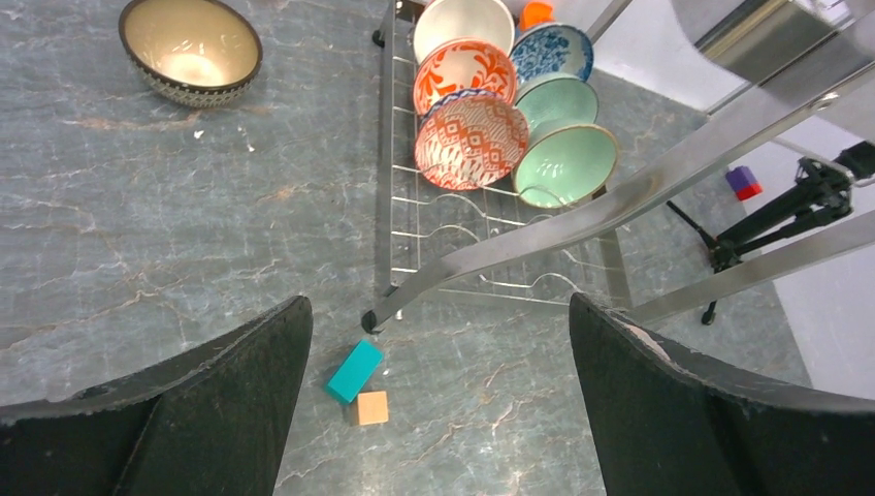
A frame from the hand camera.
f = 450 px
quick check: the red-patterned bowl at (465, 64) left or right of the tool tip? Right, judging by the image.
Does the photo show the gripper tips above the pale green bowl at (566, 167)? No.
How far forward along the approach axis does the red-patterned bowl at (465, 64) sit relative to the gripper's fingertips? Still 39.4 cm.
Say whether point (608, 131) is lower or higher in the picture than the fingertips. Point (608, 131) is higher in the picture.
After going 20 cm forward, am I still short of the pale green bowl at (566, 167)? yes
